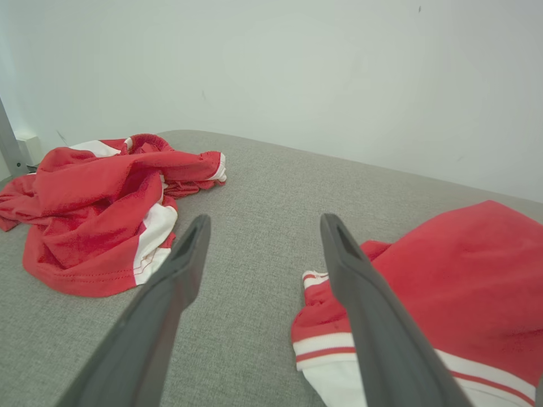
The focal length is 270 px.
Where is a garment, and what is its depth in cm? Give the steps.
Position in the image: (94, 201)
Edges: (28, 272), (177, 151)
Span in pixels = √((177 − 28)² + (272 − 151)²) = 192 px
Actual span ≈ 16.1 cm
Depth = focal length × actual span / span in pixels = 270 × 16.1 / 192 = 22.6 cm
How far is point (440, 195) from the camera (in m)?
0.38
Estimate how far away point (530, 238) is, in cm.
23.0
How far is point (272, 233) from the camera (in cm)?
27.3
